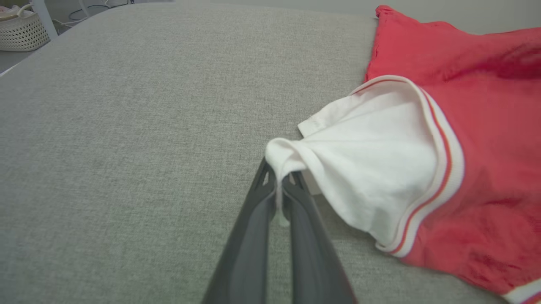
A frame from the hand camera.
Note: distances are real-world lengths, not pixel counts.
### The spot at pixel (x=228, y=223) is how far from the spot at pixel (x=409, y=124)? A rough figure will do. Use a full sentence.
The distance of the spot at pixel (x=409, y=124) from the spot at pixel (x=228, y=223) is about 118 millimetres.

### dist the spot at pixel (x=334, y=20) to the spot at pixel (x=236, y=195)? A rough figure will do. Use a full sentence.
Measured point to point, the spot at pixel (x=334, y=20) and the spot at pixel (x=236, y=195) are 299 millimetres apart.

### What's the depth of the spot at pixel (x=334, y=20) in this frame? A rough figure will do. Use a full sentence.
In this image, the depth of the spot at pixel (x=334, y=20) is roughly 301 millimetres.

